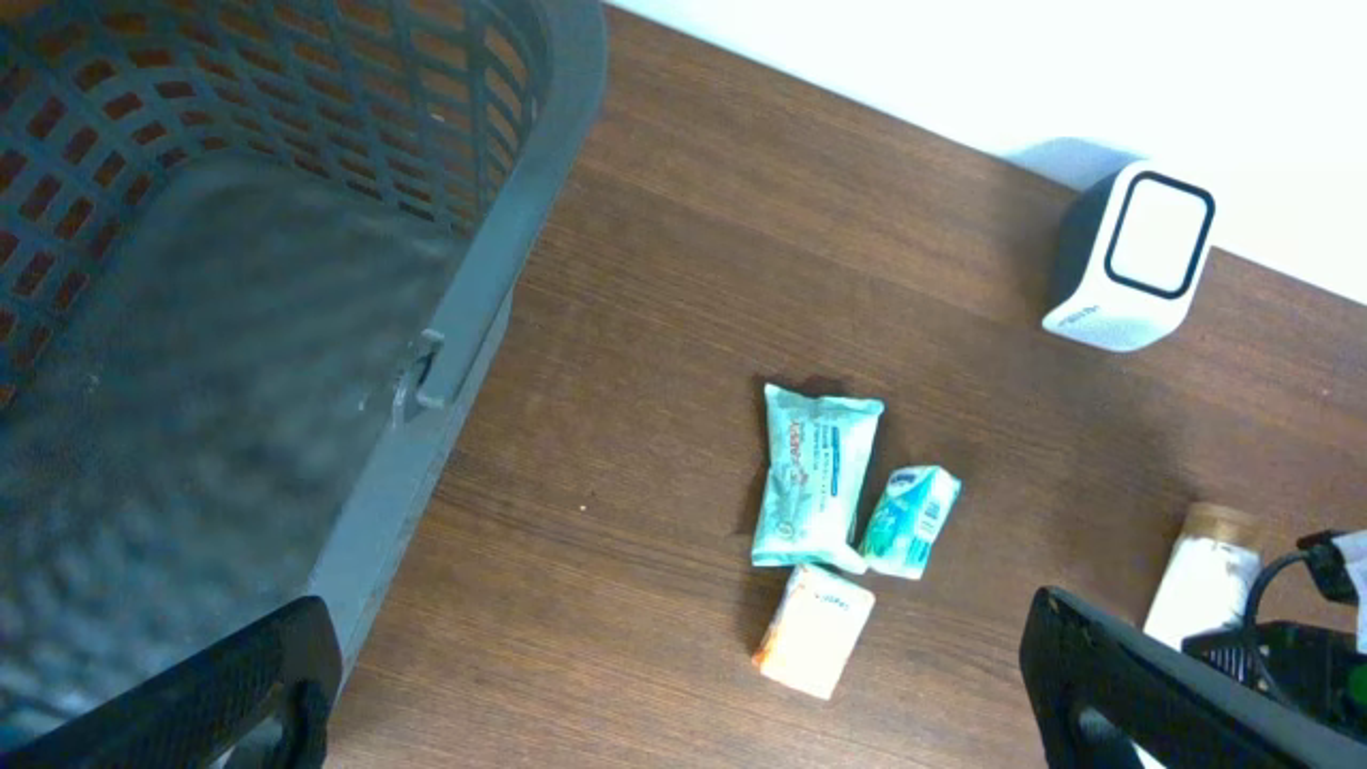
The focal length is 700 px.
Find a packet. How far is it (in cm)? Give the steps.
Pixel: (823, 428)
Opposite edges: (810, 561), (824, 399)
Size in pixels = sqrt((824 - 810)^2 + (561 - 399)^2) = 163 px
Physical size ≈ 11.4 cm
Distance = focal length * physical size / size in pixels = 700 * 11.4 / 163 = 49.0 cm
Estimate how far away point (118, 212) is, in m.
0.431
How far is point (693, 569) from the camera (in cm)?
47.9
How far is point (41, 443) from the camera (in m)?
0.416
